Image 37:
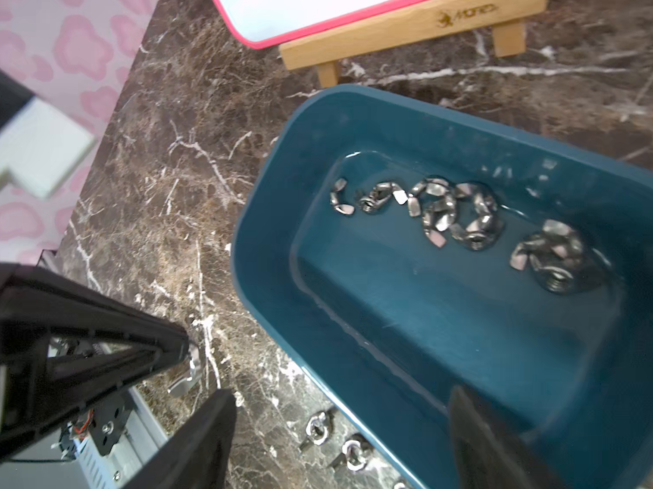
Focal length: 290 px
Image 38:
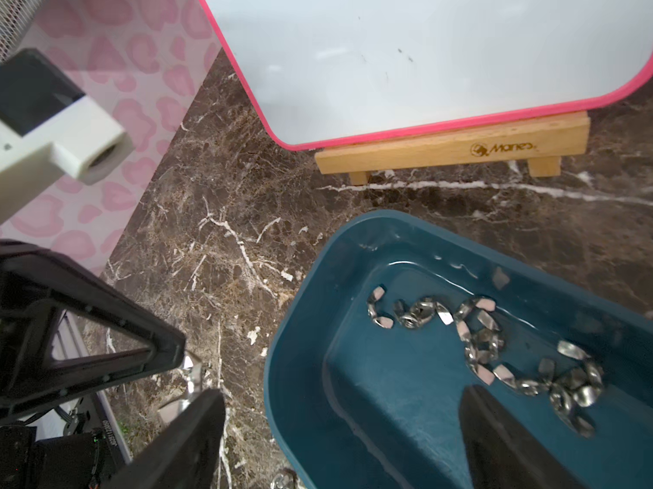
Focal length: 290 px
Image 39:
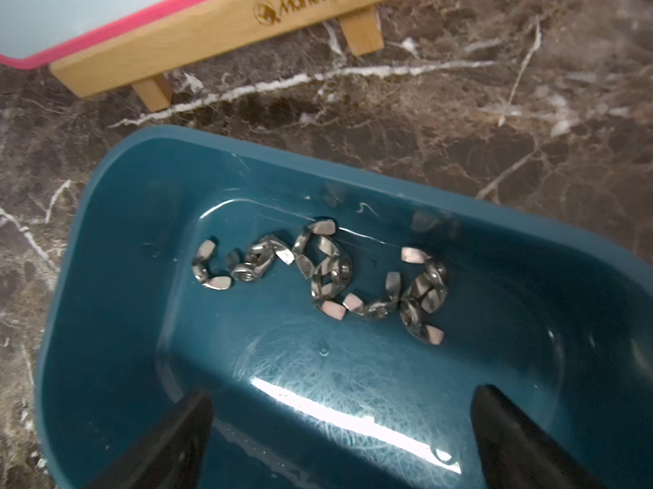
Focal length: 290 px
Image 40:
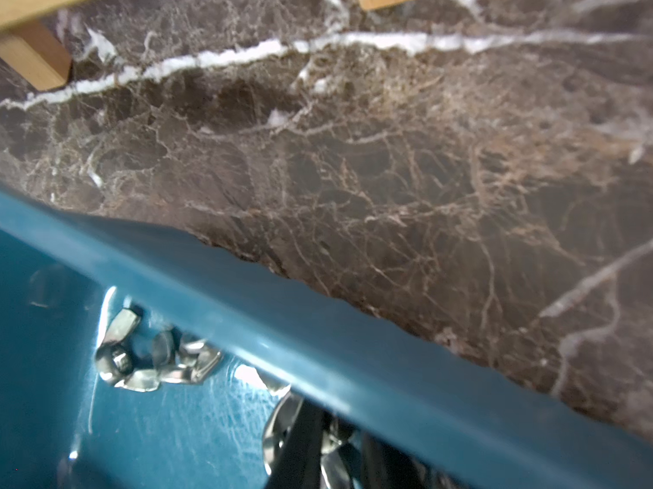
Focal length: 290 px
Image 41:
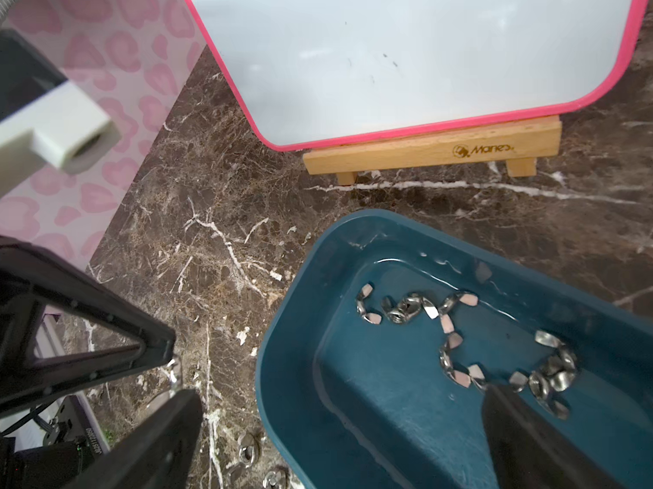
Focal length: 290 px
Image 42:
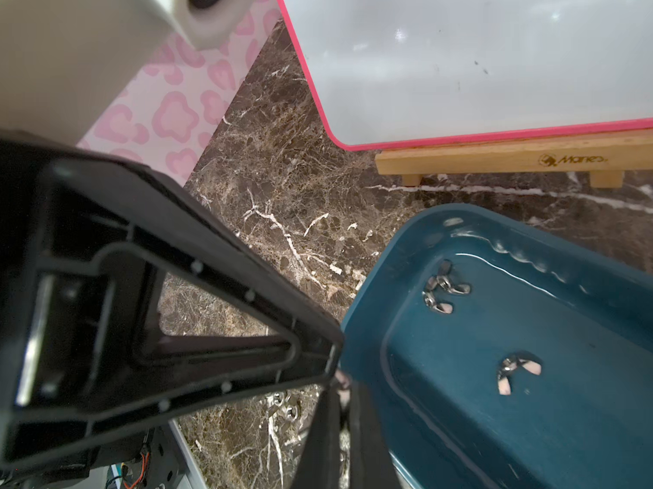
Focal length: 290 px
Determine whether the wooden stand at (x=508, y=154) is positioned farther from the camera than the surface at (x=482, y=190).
nope
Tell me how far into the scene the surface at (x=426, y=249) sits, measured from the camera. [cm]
about 25.3 cm
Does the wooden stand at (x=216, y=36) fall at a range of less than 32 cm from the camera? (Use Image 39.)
yep
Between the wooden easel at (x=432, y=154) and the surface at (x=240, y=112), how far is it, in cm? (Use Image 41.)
about 34.5 cm
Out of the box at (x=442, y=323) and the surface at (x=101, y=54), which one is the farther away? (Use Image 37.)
the surface at (x=101, y=54)
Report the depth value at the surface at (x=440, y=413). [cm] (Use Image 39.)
about 14.5 cm
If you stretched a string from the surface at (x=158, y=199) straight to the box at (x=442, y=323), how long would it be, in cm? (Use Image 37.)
about 39.7 cm
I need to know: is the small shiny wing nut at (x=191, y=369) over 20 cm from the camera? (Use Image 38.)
yep
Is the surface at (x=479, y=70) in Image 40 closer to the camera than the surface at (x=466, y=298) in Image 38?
yep
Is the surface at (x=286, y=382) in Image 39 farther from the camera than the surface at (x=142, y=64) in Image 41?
nope
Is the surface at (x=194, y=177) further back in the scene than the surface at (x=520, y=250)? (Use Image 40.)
yep
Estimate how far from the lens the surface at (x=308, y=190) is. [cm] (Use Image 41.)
about 33.5 cm
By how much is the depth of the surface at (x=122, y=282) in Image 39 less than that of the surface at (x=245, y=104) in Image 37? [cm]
18.5 cm
